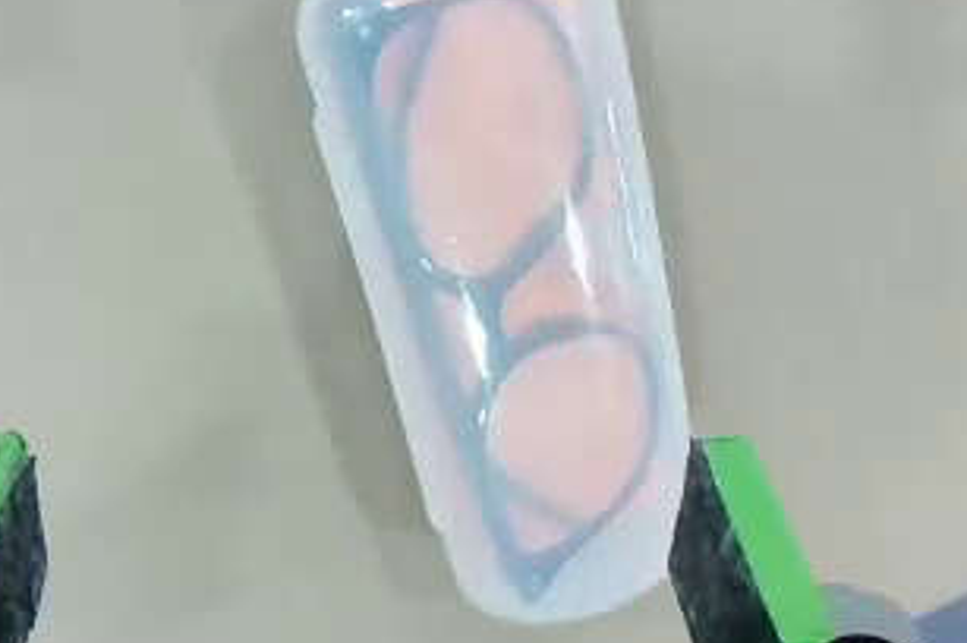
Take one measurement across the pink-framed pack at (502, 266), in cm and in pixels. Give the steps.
Real size ~ 6.6 cm
Edge pixels: (366, 294), (656, 236)
Size in pixels = sqrt((656 - 366)**2 + (294 - 236)**2) = 296 px
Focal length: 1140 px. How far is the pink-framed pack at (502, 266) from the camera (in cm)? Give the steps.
Depth = focal length * real size / size in pixels = 1140 * 6.6 / 296 = 25.4 cm
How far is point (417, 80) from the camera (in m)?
0.232
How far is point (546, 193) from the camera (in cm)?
24.3
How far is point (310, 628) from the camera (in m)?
0.280
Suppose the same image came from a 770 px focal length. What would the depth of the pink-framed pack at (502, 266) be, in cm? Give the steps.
Depth = focal length * real size / size in pixels = 770 * 6.6 / 296 = 17.2 cm
